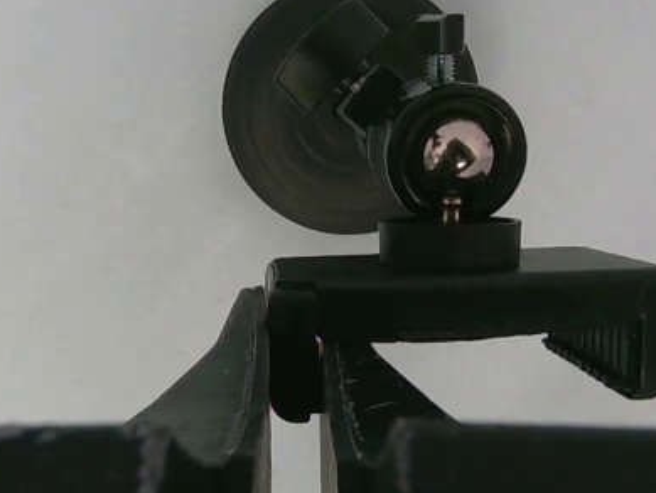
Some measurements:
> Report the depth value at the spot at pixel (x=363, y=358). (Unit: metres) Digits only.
0.103
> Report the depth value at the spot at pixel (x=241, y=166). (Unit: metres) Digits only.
0.296
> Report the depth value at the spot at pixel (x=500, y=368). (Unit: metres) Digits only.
0.340
